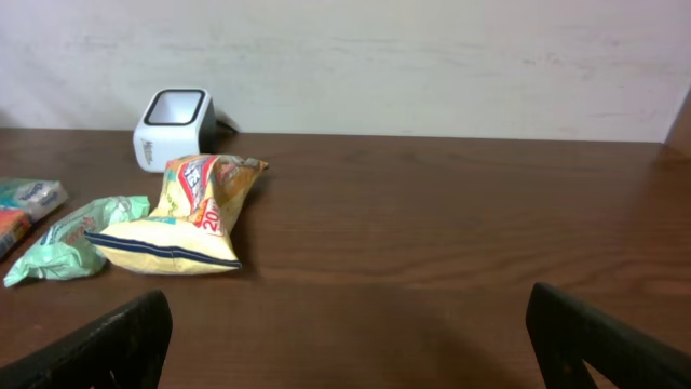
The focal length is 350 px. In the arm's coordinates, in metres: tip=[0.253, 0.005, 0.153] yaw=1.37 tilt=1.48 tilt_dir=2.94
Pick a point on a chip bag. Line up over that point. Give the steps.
Chip bag: at (174, 242)
Spot straight below the gripper: below the picture
Gap right in the picture ~ -0.140 m
Gap up in the picture ~ 0.162 m
Picture right, in the arm's axes = (cos(yaw), sin(yaw)) = (cos(1.37), sin(1.37)) = (0.199, 0.980)
Picture up, in the arm's axes = (-sin(yaw), cos(yaw)) = (-0.980, 0.199)
Move = gap right * picture right + gap up * picture up = -0.140 * (0.199, 0.980) + 0.162 * (-0.980, 0.199) = (-0.187, -0.105) m
Goal = tip + move = (0.253, 0.005) + (-0.187, -0.105) = (0.066, -0.100) m
Length of the move = sqrt((-0.187)**2 + (-0.105)**2) = 0.214 m
Lined up already (within 0.02 m)? 0.214 >= 0.02, so no
